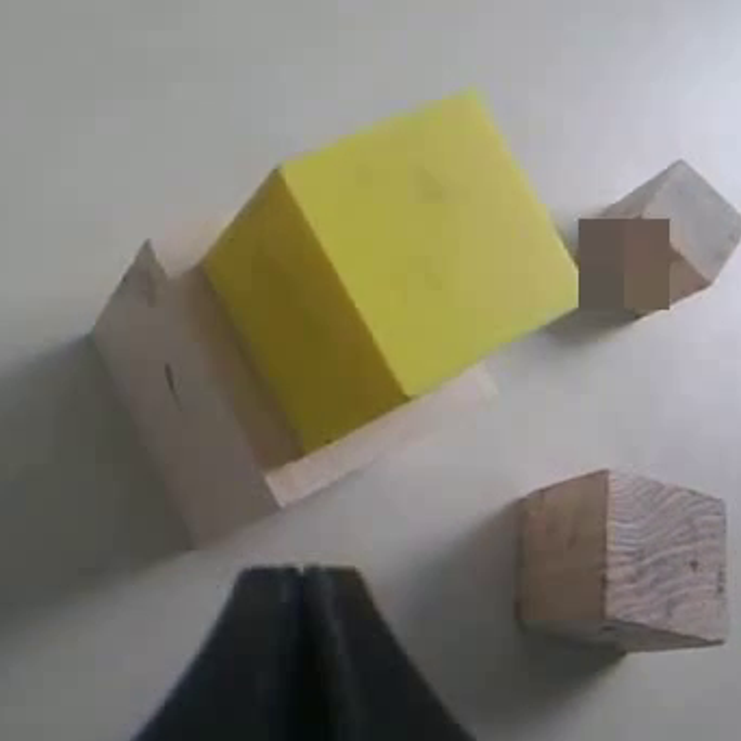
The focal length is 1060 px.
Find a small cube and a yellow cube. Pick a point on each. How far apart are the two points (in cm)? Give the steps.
Small cube: pixel (622, 568), depth ≈ 34.6 cm
Yellow cube: pixel (397, 250), depth ≈ 24.0 cm
Gap across the image ≈ 12.3 cm
Depth gap = 34.6 - 24.0 = 10.6 cm
Distance = sqrt(gap across the image^2 + depth gap^2) = sqrt(12.3^2 + 10.6^2) = 16.2 cm
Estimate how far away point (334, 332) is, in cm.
24.2
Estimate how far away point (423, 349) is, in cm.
23.5
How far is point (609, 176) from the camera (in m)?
0.463
